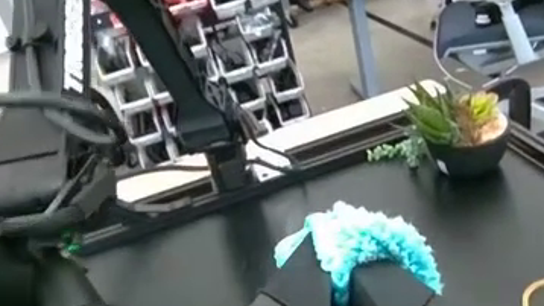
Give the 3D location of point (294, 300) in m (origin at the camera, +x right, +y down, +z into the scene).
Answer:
(0.003, 0.021, 0.071)

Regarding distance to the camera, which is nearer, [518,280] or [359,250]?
[359,250]

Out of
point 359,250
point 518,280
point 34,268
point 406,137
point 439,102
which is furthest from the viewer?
point 406,137

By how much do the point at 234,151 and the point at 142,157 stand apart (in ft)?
5.760

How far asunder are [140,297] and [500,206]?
42.0 cm

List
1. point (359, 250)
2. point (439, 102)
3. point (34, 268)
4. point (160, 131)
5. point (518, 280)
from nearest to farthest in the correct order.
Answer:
point (359, 250) → point (34, 268) → point (518, 280) → point (439, 102) → point (160, 131)

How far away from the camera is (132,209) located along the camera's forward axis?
0.671m

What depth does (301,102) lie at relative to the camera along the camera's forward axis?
2.354 m

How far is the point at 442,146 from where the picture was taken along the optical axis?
1.873 ft

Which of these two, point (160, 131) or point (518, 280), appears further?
point (160, 131)

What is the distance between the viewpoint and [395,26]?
356.7 cm

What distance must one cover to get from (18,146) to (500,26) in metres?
1.820

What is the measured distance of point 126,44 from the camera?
6.835 feet

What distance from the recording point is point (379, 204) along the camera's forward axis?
59.9cm

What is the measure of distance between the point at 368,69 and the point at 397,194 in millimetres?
2039

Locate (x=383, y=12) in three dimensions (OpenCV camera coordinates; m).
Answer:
(0.891, -1.112, 3.931)

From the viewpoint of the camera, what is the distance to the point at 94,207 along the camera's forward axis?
289 mm

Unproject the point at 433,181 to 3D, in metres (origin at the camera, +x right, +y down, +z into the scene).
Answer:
(0.203, 0.036, 0.611)

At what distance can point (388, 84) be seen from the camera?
2739 mm

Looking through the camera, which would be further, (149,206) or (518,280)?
(149,206)

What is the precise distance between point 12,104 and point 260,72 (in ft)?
6.481

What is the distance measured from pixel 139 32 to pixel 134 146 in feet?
6.123

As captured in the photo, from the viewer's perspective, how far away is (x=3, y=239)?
0.242 m
